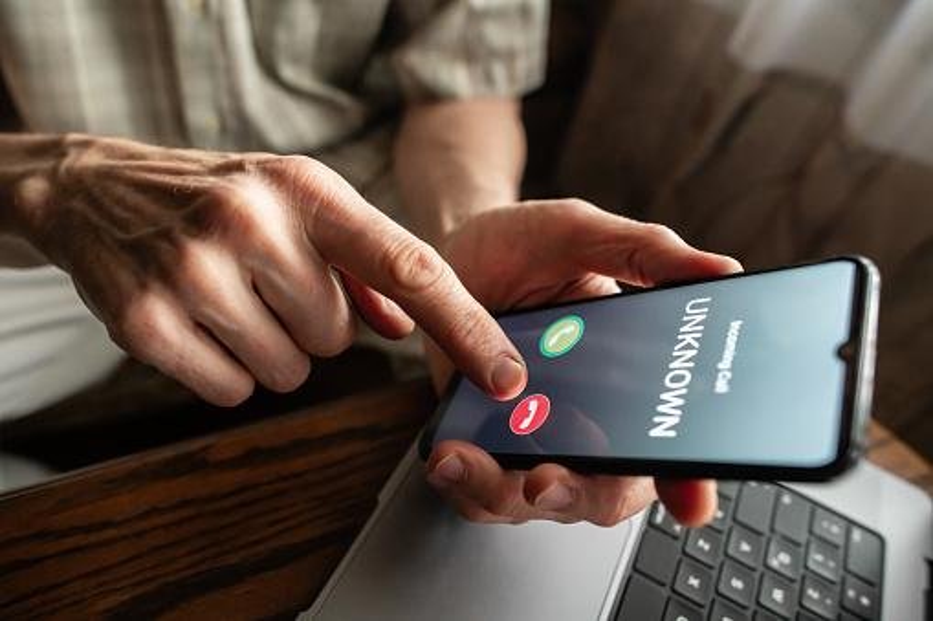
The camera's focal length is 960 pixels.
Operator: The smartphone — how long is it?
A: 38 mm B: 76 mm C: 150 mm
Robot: C
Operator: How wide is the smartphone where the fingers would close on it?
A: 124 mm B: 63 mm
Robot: B
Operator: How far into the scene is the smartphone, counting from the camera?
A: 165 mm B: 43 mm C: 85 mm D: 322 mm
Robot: D
